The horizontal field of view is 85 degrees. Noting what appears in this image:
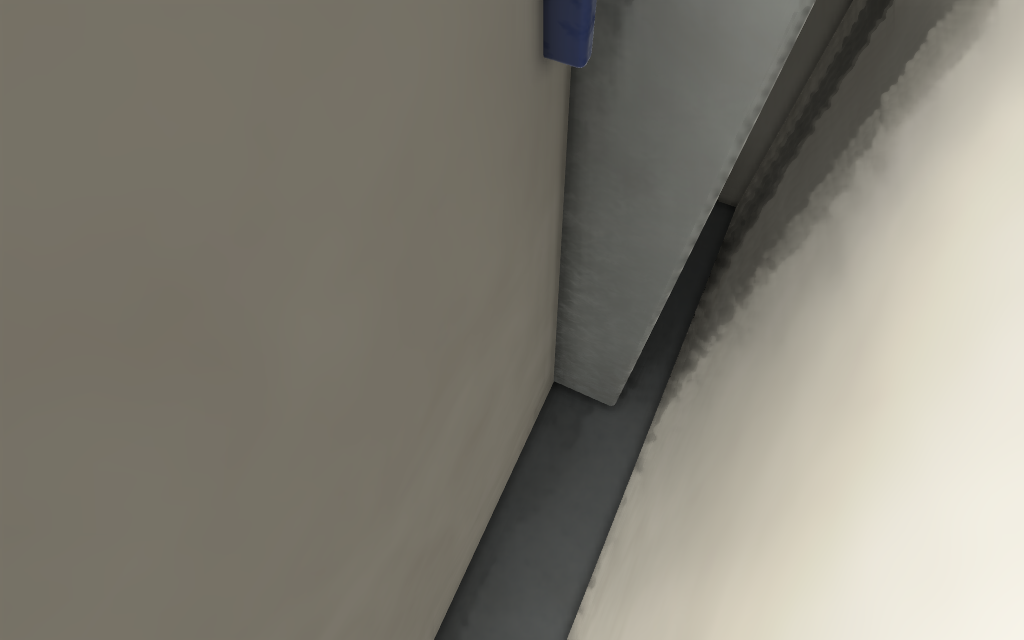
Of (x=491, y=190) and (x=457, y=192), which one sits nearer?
(x=457, y=192)

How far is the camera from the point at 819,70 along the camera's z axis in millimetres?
1605

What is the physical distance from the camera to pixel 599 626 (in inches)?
51.33

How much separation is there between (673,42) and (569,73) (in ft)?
0.504

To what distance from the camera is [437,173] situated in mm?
506

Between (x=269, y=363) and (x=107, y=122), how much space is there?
19.5 centimetres

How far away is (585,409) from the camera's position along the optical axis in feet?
7.080

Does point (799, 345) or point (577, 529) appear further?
point (577, 529)

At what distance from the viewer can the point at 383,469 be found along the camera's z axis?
2.277ft

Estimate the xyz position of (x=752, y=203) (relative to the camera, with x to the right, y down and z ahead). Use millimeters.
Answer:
(799, -387, 1874)

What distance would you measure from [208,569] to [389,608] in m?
0.725

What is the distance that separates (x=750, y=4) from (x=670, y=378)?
5.529ft

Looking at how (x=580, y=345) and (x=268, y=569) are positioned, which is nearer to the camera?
(x=268, y=569)

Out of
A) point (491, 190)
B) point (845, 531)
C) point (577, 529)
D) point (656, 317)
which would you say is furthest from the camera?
point (577, 529)

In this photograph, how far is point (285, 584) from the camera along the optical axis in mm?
554

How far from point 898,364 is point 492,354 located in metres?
0.669

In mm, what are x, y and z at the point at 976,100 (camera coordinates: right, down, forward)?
(395, -186, 479)

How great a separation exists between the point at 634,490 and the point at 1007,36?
4.910ft

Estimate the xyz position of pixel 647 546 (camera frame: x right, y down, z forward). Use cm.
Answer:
(27.1, 45.3, 112.7)

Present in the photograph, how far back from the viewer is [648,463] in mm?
1691

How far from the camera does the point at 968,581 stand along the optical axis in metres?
0.264

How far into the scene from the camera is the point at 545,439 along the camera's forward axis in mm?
2123

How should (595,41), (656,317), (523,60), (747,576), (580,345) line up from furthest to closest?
(580,345) > (656,317) > (595,41) > (523,60) > (747,576)
